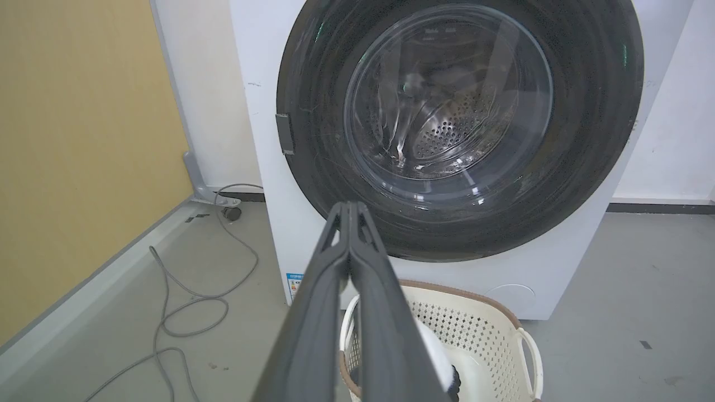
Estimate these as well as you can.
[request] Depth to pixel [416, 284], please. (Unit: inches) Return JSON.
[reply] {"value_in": 22.4}
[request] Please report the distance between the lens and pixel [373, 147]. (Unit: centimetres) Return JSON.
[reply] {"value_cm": 48.7}
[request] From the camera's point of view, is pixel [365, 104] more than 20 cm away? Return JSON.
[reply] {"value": true}
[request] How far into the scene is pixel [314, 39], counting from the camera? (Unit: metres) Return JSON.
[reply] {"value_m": 0.355}
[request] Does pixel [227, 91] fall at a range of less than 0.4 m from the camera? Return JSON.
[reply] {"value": false}
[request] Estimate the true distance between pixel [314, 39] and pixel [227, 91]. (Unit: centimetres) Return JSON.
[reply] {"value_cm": 76.8}
